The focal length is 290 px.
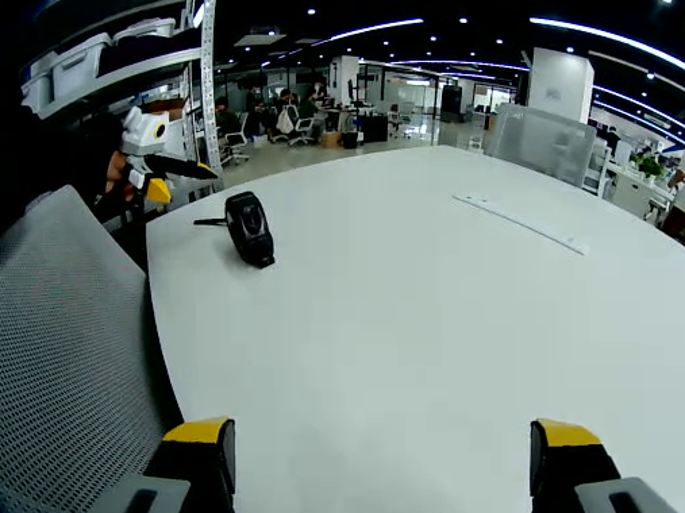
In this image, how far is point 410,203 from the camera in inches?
21.53

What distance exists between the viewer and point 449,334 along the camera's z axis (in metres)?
0.257

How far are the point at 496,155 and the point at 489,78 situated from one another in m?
5.762

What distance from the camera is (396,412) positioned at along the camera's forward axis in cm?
19.2

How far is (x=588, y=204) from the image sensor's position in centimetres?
61.8

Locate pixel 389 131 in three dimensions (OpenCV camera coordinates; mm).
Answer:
(815, -2343, 4929)

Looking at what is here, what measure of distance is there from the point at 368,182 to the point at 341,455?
23.51 inches

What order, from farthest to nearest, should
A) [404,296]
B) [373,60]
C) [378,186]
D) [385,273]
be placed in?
[373,60] > [378,186] > [385,273] > [404,296]

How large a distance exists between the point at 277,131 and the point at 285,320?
5529 mm

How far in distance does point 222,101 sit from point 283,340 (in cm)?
587.2

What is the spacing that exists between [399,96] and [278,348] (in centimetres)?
626.3

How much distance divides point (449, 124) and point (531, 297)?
18.858 ft

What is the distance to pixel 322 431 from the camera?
0.599 ft

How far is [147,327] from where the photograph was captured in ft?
1.006

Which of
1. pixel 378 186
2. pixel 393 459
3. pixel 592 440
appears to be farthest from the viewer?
pixel 378 186

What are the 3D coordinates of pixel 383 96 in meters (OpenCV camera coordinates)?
(0.761, -3.459, 5.426)

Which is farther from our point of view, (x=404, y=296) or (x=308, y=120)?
(x=308, y=120)

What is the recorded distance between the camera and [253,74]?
5.418m

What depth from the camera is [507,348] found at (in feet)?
0.761

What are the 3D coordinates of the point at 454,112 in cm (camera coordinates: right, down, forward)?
(225.5, -313.3, 521.4)

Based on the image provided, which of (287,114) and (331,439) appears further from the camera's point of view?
(287,114)

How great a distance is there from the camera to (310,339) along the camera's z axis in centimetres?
26.4
